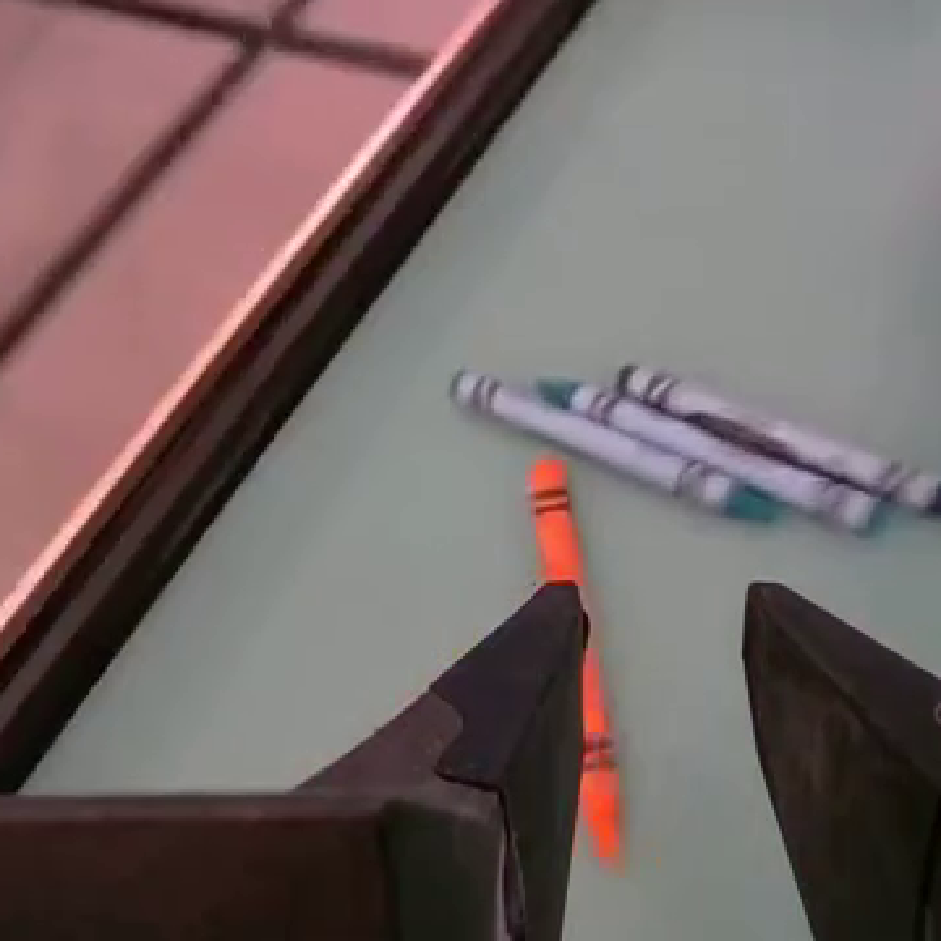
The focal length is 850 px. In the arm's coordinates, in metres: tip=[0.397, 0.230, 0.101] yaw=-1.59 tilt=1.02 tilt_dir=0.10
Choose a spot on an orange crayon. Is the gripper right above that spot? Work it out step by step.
Orange crayon: at (552, 497)
Going straight down, the gripper lands at: (714, 810)
Offset right in the image: about -0.030 m
Offset up in the image: about 0.069 m
Image right, in the arm's axes = (cos(yaw), sin(yaw)) = (cos(-1.59), sin(-1.59)) = (-0.019, -1.000)
Image up, in the arm's axes = (-sin(yaw), cos(yaw)) = (1.000, -0.019)
Move = offset right * image right + offset up * image up = -0.030 * (-0.019, -1.000) + 0.069 * (1.000, -0.019) = (0.070, 0.029) m
Target = tip + move = (0.397, 0.230) + (0.070, 0.029) = (0.467, 0.259) m
Distance to move = sqrt(0.070^2 + 0.029^2) = 0.076 m
Lined up (within 0.02 m)? 0.076 >= 0.02, so no
